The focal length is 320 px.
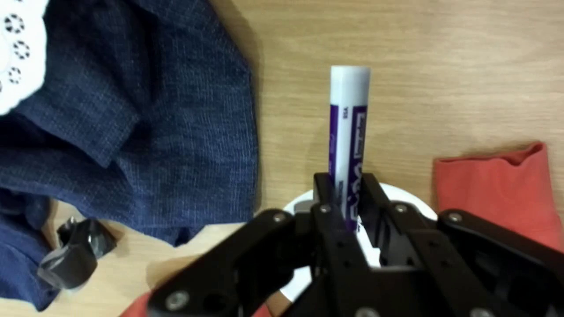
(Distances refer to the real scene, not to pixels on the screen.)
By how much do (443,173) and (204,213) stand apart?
8.77 inches

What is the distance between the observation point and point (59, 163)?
0.935 feet

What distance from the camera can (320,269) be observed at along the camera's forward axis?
100mm

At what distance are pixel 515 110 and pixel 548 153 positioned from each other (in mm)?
51

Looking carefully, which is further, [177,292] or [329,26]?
[329,26]

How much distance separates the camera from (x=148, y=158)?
0.289m

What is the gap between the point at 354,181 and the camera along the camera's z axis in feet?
0.511

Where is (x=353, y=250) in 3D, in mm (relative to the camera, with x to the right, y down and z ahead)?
(20, 27, 95)

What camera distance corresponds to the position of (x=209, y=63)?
264 millimetres

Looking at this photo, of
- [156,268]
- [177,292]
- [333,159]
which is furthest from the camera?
[156,268]

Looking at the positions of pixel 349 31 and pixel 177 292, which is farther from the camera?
pixel 349 31

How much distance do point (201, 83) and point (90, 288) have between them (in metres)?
0.318

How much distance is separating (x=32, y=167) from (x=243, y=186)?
0.180 metres

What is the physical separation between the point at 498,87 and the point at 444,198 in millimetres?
103

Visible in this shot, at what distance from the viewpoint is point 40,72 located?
216 millimetres

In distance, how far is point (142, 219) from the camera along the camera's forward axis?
0.984 ft

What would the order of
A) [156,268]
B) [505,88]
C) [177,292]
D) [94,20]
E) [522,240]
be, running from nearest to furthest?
[177,292]
[522,240]
[94,20]
[505,88]
[156,268]

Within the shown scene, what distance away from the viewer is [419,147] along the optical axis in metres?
0.288

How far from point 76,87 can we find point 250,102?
0.426 ft

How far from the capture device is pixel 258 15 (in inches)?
10.33

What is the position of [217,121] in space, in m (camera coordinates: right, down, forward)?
(-0.059, -0.034, 0.285)

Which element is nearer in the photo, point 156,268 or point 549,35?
point 549,35

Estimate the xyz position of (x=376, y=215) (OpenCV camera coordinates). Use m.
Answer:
(0.040, 0.024, 0.139)
